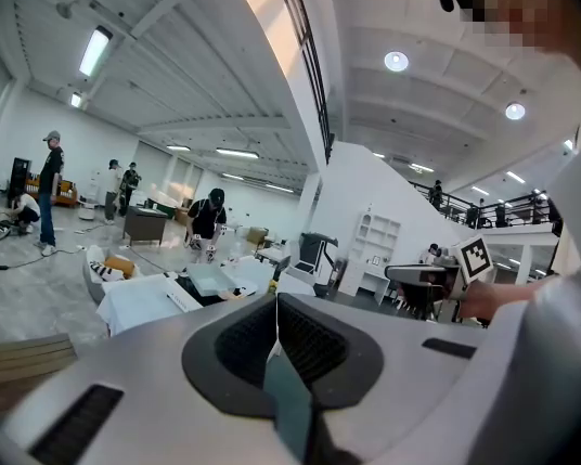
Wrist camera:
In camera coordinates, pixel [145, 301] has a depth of 49 cm.
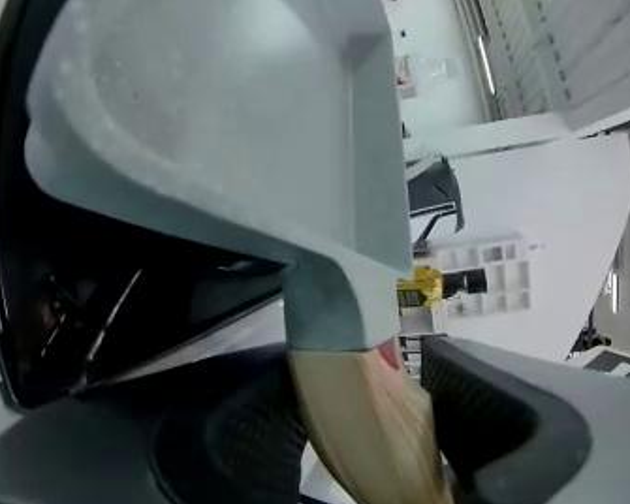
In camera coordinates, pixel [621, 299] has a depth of 502 cm.
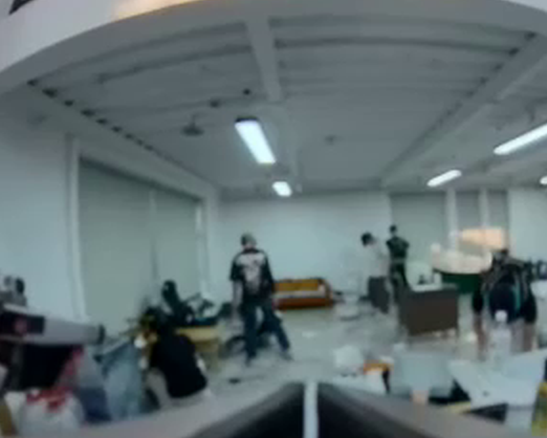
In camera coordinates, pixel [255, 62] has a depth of 211 cm.
